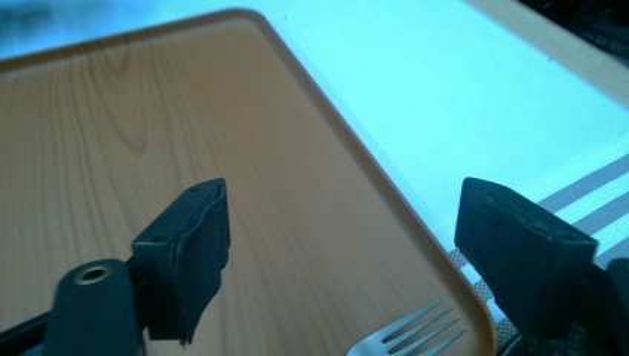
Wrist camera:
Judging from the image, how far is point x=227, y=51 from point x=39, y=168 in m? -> 0.185 m
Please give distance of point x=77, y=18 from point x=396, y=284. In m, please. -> 0.419 m
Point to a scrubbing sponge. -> I can't tell, because I don't see any scrubbing sponge.
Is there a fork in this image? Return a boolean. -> true
